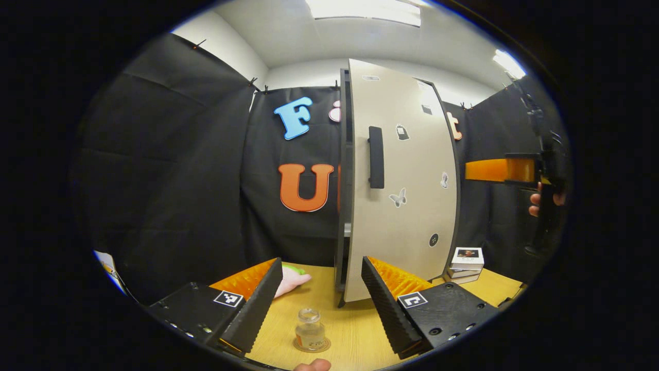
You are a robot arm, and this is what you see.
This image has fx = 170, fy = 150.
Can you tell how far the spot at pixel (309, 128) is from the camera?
It's about 103.0 cm away.

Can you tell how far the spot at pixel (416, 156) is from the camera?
It's about 37.1 cm away.

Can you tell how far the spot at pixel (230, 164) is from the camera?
It's about 85.2 cm away.

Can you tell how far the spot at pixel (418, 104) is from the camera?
It's about 39.7 cm away.

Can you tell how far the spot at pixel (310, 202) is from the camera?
It's about 92.0 cm away.

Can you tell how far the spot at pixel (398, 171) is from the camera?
It's about 35.5 cm away.

